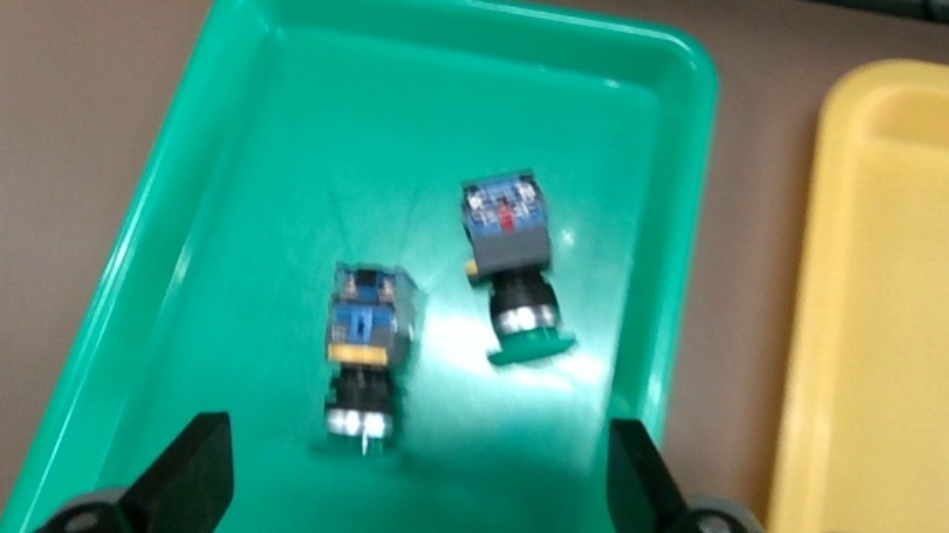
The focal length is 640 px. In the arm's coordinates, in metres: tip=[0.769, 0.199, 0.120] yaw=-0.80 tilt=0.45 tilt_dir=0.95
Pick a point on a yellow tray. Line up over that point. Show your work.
Yellow tray: pixel (885, 457)
Where the gripper would land: (467, 427)
Gap right in the image ≈ 0.171 m
Gap up in the image ≈ -0.016 m
Image right, in the arm's axes = (cos(yaw), sin(yaw)) = (cos(-0.80), sin(-0.80)) = (0.697, -0.717)
Image up, in the arm's axes = (-sin(yaw), cos(yaw)) = (0.717, 0.697)
Move = gap right × image right + gap up × image up = 0.171 × (0.697, -0.717) + (-0.016) × (0.717, 0.697) = (0.108, -0.134) m
Goal = tip + move = (0.769, 0.199) + (0.108, -0.134) = (0.877, 0.065) m
Distance to move = √(0.108² + (-0.134)²) = 0.172 m
Lined up before moving (within 0.02 m)? 0.172 ≥ 0.02, so no
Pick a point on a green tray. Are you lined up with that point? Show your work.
Green tray: pixel (340, 105)
Where the gripper would land: (467, 427)
Gap right in the image ≈ -0.062 m
Gap up in the image ≈ 0.157 m
Image right, in the arm's axes = (cos(yaw), sin(yaw)) = (cos(-0.80), sin(-0.80)) = (0.697, -0.717)
Image up, in the arm's axes = (-sin(yaw), cos(yaw)) = (0.717, 0.697)
Move = gap right × image right + gap up × image up = -0.062 × (0.697, -0.717) + 0.157 × (0.717, 0.697) = (0.069, 0.154) m
Goal = tip + move = (0.769, 0.199) + (0.069, 0.154) = (0.838, 0.353) m
Distance to move = √(0.069² + 0.154²) = 0.169 m
Lined up (within 0.02 m)? 0.169 ≥ 0.02, so no
